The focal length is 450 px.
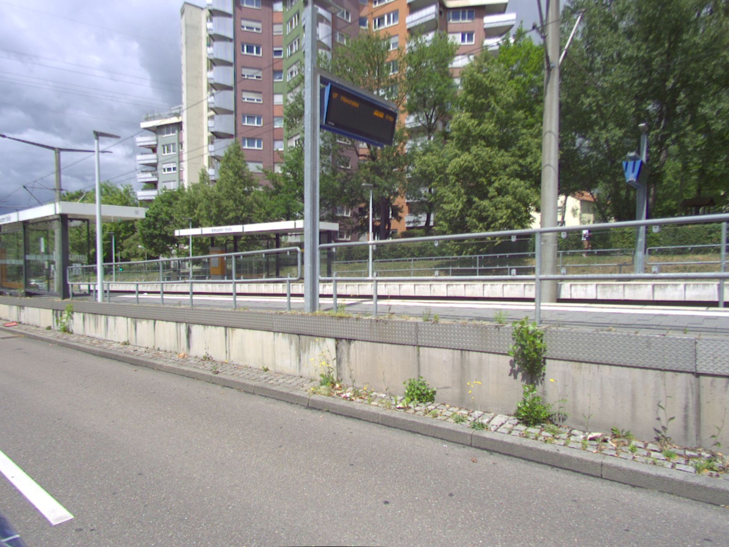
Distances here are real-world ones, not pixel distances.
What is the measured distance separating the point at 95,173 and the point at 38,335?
4.88 meters

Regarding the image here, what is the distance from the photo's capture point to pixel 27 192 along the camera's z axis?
26287 mm

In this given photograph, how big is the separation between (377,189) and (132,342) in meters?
28.9

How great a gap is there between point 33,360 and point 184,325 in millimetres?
3330

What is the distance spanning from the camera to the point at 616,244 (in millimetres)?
25967

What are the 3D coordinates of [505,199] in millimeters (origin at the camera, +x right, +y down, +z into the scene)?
(6740, -3474, 22415)

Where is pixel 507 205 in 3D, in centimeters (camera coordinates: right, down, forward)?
(680, -316, 2216)

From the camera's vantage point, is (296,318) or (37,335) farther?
(37,335)

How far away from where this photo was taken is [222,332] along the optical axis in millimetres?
7214

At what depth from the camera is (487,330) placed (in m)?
4.46

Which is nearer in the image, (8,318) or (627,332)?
(627,332)

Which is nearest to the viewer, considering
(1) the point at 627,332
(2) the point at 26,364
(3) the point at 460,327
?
(1) the point at 627,332

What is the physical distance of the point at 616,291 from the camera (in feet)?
38.6

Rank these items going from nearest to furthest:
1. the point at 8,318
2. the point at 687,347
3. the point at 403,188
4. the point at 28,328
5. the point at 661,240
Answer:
1. the point at 687,347
2. the point at 28,328
3. the point at 8,318
4. the point at 661,240
5. the point at 403,188

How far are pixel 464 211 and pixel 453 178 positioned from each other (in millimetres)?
1919

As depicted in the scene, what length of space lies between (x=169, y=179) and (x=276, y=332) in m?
69.9

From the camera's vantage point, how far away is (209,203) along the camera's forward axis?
40451mm

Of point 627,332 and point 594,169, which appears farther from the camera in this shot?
point 594,169

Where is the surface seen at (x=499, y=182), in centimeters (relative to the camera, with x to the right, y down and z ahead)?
(665, -441, 2301)

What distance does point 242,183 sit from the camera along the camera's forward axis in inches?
1458

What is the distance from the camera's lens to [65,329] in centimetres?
1163

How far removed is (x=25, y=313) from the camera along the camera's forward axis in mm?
13870

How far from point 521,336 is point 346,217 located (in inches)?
1968
